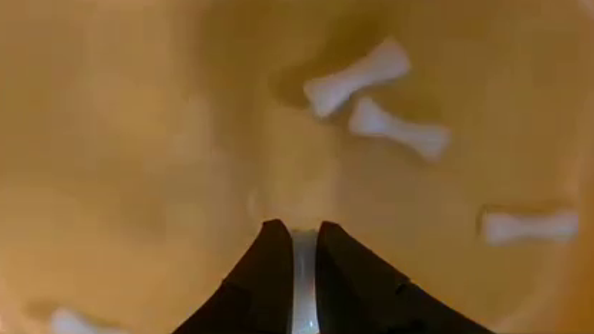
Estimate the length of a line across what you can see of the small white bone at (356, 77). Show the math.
Real size ≈ 2.4 cm
Edges: (310, 103), (404, 51)
Size in pixels = √((404 − 310)² + (103 − 51)²) = 107 px
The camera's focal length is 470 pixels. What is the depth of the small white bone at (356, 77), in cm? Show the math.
Distance = focal length × real size / size in pixels = 470 × 2.4 / 107 = 10.5 cm
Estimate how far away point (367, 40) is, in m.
0.106
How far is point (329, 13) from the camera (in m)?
0.104
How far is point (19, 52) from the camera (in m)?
0.110
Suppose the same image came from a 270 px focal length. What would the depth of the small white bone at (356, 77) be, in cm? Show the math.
Distance = focal length × real size / size in pixels = 270 × 2.4 / 107 = 6.1 cm
